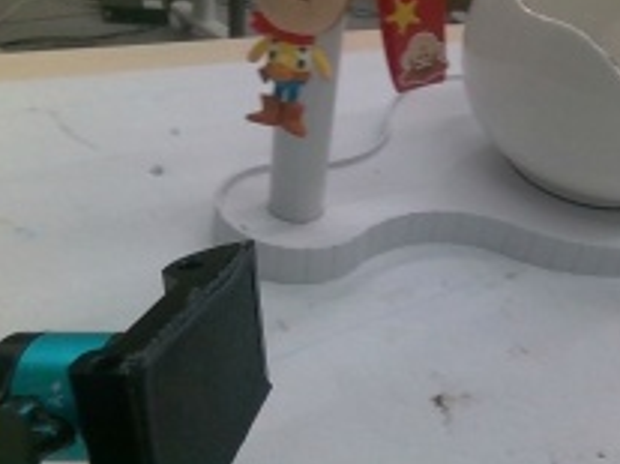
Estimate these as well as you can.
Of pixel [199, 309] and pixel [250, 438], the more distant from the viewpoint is pixel [250, 438].
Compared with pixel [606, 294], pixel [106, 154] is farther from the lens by 4 centimetres.
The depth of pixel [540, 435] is 19 centimetres.
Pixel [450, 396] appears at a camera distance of 20 centimetres.
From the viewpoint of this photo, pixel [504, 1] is 24 centimetres away.
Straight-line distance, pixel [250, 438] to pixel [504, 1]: 18 centimetres.
